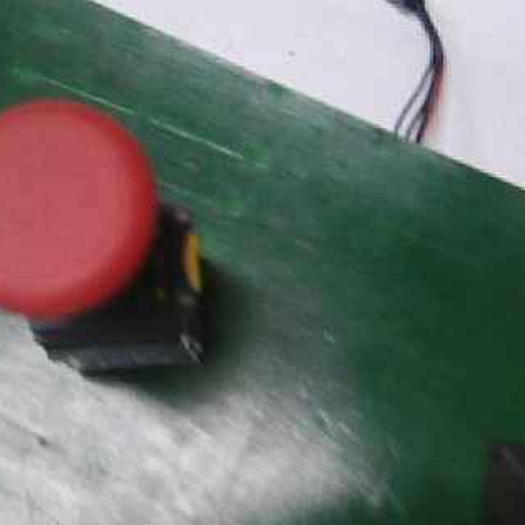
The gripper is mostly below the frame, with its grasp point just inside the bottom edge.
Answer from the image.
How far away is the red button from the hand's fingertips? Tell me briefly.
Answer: Approximately 6.0 centimeters.
